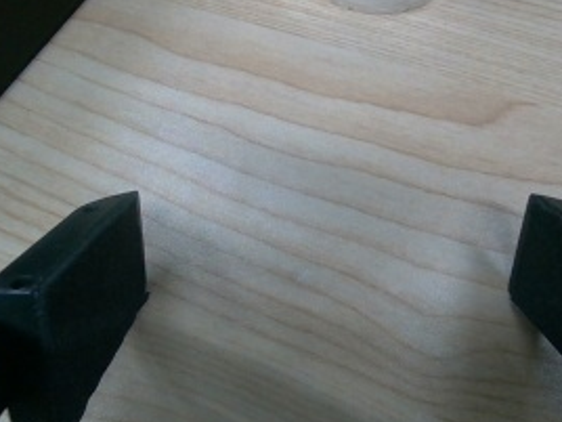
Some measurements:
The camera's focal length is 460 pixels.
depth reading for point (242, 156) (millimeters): 116
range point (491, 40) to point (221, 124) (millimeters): 83
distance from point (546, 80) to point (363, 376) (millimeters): 96
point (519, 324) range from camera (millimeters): 97
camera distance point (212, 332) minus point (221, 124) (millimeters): -23
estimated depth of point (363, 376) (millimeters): 93
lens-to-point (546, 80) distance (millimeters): 125
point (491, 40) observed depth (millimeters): 132
